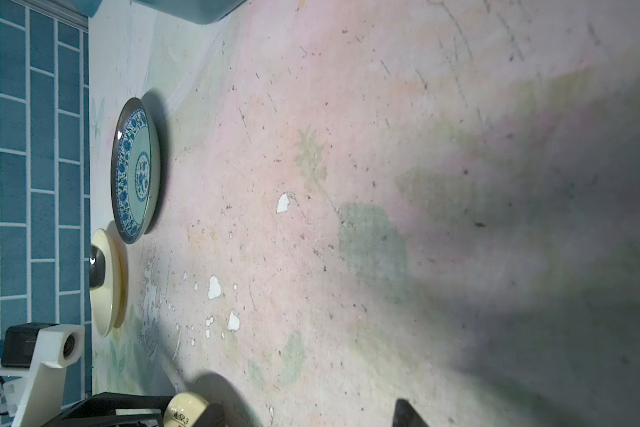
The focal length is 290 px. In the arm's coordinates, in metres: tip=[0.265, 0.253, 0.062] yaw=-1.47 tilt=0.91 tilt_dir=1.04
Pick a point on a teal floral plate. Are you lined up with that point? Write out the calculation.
Teal floral plate: at (134, 161)
Going straight down, the gripper lands at: (383, 369)
Gap right in the picture ≈ -0.334 m
Gap up in the picture ≈ 0.152 m
Picture right, in the arm's axes = (cos(yaw), sin(yaw)) = (cos(-1.47), sin(-1.47)) = (0.101, -0.995)
Picture up, in the arm's axes = (-sin(yaw), cos(yaw)) = (0.995, 0.101)
Move = gap right × picture right + gap up × picture up = -0.334 × (0.101, -0.995) + 0.152 × (0.995, 0.101) = (0.118, 0.348) m
New position = tip + move = (0.265, 0.253) + (0.118, 0.348) = (0.383, 0.601) m
Distance to move = √(0.118² + 0.348²) = 0.367 m
Lined up (within 0.02 m)? 0.367 ≥ 0.02, so no
